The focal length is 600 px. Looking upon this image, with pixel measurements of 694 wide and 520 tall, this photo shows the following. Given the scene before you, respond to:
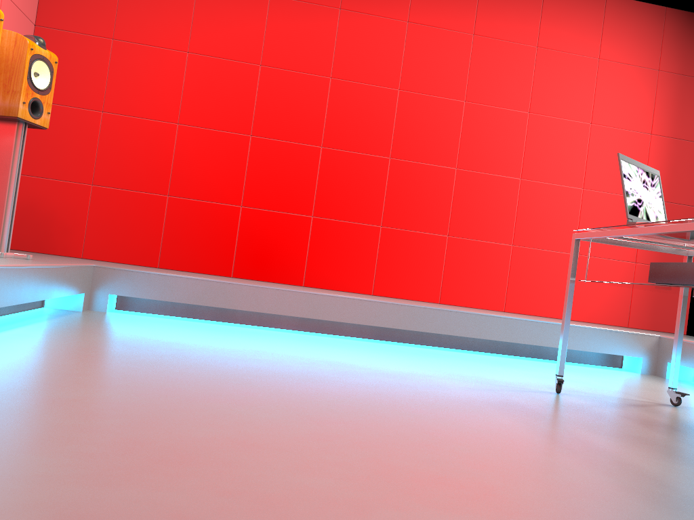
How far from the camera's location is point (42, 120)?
2.88m

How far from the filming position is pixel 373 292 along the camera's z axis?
14.1 ft

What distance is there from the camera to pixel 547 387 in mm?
2636

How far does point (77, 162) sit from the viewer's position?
4.03 m

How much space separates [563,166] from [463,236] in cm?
95

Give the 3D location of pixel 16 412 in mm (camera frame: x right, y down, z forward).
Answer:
(-700, 322, 1273)

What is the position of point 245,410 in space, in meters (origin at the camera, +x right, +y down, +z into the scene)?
(-0.26, 0.39, 1.54)

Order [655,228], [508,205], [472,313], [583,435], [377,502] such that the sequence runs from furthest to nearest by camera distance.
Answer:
[508,205] > [472,313] > [655,228] > [583,435] > [377,502]

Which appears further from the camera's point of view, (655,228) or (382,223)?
(382,223)

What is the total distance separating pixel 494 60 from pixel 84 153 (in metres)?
2.98

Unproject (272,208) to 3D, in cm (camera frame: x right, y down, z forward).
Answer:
(-53, -36, 421)

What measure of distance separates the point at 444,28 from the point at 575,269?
2.56 metres

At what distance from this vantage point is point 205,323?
3.39m

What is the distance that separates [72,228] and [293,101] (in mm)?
1737

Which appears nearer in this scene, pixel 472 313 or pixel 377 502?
pixel 377 502

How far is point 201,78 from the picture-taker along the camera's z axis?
13.6 ft

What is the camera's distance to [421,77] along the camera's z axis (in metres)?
4.37

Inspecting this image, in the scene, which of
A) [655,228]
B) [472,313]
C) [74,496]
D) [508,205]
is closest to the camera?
[74,496]

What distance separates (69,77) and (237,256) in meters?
1.63

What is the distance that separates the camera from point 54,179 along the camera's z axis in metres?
4.01

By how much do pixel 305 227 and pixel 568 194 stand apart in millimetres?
2003

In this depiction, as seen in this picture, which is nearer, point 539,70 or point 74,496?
point 74,496

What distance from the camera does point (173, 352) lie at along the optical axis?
2.28 metres
